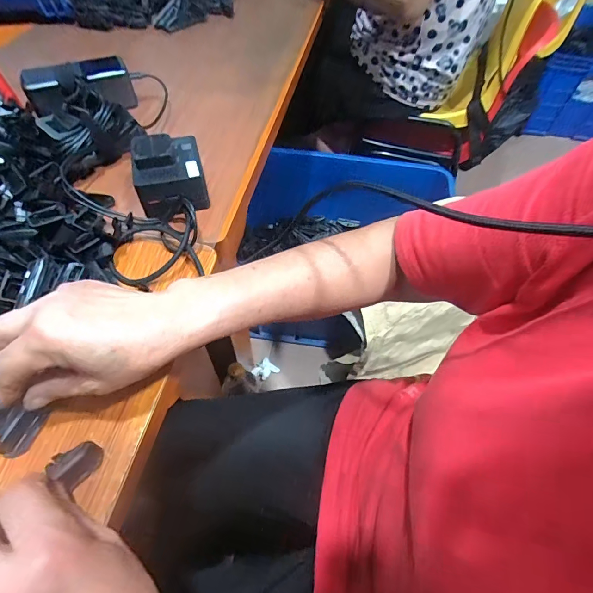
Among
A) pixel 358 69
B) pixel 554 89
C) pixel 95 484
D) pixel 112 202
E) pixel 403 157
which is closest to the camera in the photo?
pixel 95 484

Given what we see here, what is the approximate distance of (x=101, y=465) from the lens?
0.873ft

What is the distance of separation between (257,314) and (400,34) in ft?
2.654

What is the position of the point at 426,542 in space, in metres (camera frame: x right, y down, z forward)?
(0.088, 0.166, 0.247)

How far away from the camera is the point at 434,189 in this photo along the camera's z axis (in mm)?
1031

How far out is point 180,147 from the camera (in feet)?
1.334

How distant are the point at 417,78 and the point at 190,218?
0.735 metres

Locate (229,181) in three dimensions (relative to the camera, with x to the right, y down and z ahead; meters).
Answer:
(-0.141, -0.242, 0.771)

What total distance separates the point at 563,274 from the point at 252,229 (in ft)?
3.138

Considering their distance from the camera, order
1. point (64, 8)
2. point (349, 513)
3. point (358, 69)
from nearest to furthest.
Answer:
point (349, 513) < point (64, 8) < point (358, 69)

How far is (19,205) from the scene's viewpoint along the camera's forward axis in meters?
0.357

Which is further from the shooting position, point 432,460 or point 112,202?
point 112,202

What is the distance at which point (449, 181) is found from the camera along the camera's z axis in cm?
100.2

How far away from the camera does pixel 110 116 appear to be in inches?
16.88

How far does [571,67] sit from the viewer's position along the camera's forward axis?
1.538m

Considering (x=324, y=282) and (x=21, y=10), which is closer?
(x=324, y=282)

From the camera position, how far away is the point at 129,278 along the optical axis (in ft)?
1.168

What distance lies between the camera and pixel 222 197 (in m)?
0.800

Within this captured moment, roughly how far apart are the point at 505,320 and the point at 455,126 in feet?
2.708

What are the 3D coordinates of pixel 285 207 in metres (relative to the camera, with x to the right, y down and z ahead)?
(-0.033, -0.258, 1.059)

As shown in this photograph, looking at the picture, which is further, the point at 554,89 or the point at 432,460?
the point at 554,89

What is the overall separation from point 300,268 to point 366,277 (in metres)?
0.061

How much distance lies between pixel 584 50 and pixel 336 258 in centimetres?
247.5
